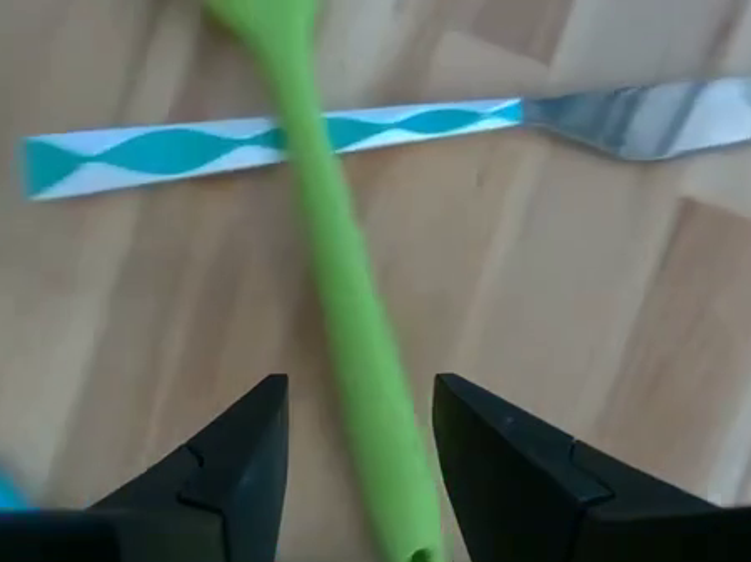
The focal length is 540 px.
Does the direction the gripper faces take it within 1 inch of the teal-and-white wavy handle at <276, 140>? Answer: Nope.
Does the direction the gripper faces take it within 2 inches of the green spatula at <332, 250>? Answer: Yep.
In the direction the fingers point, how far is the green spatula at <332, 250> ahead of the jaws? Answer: Roughly 1.2 inches.
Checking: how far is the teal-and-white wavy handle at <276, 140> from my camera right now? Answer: Roughly 5.1 inches.
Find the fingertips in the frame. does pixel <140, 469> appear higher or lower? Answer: Lower.
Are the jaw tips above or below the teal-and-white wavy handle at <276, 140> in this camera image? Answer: Below.
